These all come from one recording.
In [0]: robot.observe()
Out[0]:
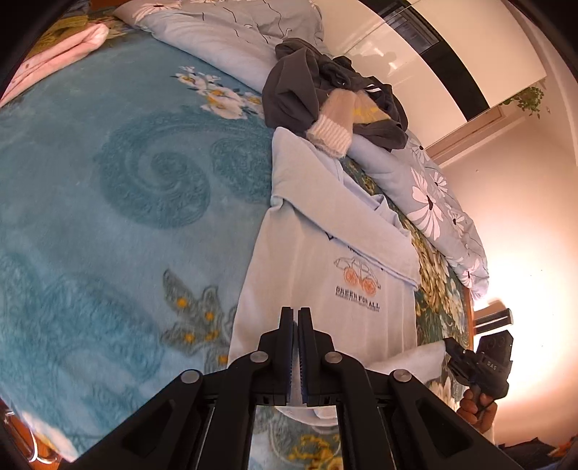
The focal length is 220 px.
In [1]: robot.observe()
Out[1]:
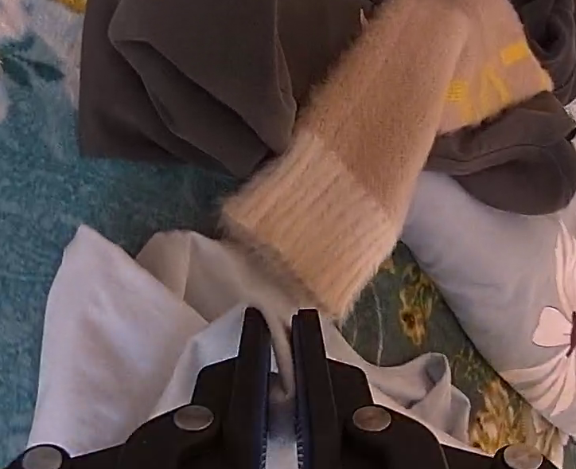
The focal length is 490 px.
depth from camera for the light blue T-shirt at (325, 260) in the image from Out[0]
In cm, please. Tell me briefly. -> Roughly 27.2 centimetres from the viewpoint.
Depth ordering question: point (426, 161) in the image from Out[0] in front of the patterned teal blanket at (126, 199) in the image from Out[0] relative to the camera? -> no
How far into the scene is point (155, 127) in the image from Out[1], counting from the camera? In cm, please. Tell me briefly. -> Roughly 19.1 centimetres.
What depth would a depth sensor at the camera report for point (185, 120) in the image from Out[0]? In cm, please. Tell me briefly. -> The camera is 23.1 centimetres from point (185, 120) in the image from Out[0].
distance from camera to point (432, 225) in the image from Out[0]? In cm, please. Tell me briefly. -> Depth: 53.9 centimetres.
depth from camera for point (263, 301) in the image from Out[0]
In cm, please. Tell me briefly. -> The depth is 20.3 centimetres.
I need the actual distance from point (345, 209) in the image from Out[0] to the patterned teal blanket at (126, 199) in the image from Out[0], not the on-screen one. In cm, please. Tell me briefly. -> That's roughly 28.7 centimetres.
